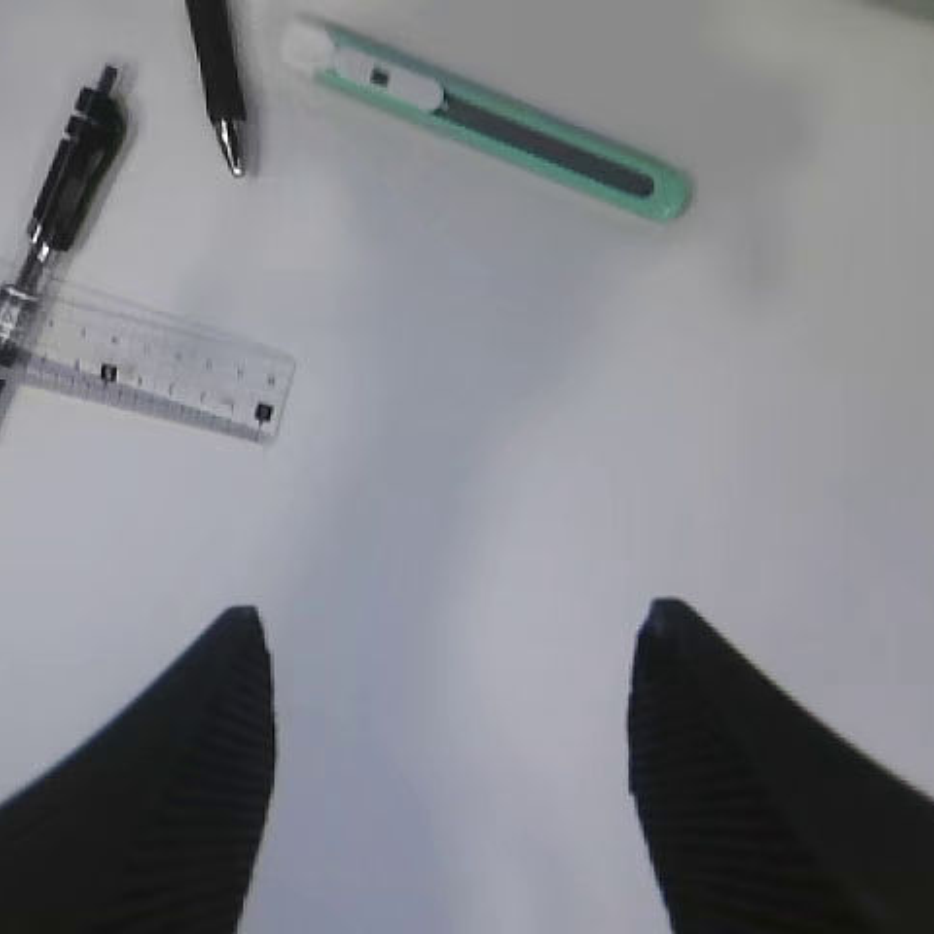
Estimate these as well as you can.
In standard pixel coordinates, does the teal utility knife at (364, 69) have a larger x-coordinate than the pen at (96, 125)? yes
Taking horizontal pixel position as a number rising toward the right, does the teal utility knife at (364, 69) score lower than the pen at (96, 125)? no
